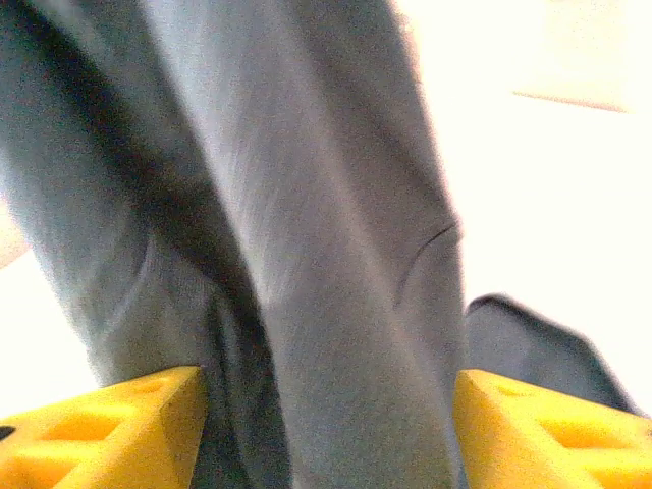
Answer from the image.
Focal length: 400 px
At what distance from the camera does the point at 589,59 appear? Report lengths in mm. 445
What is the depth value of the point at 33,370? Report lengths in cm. 40.4
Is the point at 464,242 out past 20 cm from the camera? yes
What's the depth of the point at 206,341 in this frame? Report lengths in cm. 9.2
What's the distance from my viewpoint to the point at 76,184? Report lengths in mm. 79
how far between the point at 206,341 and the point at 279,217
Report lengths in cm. 3.8
